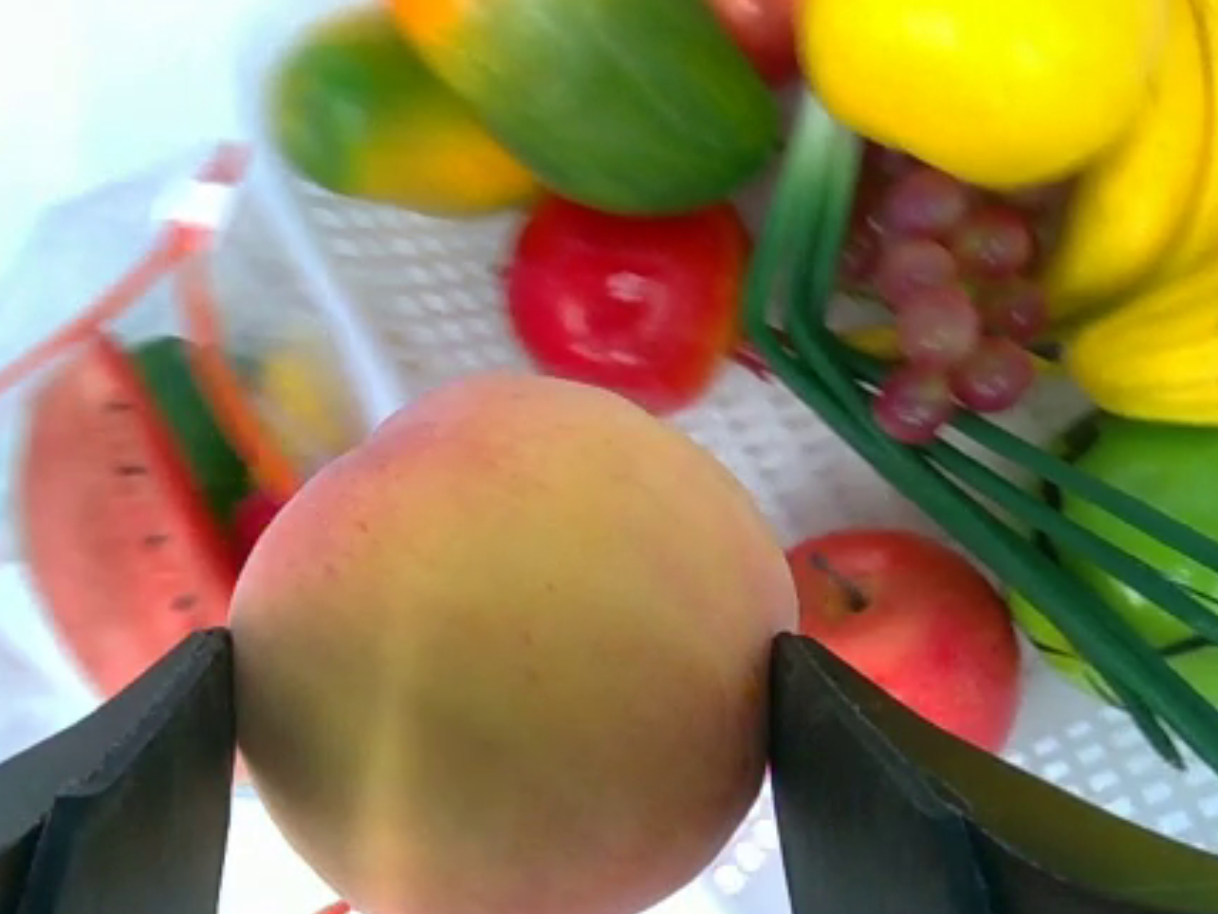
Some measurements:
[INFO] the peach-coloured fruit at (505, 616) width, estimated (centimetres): 7.3
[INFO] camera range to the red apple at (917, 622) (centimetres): 29.4
